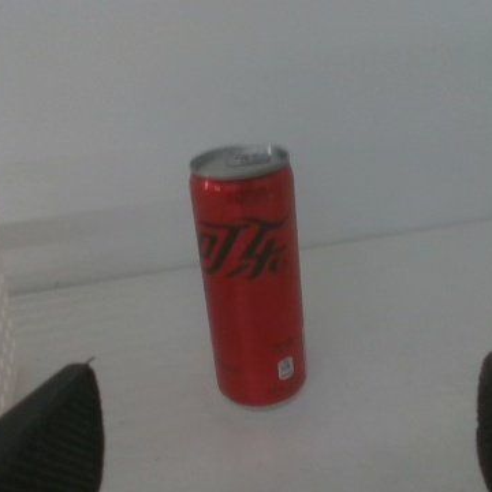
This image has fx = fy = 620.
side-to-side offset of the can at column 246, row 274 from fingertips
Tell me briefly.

14 millimeters to the left or so.

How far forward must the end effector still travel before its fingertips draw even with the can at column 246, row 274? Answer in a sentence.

It's 189 millimeters.

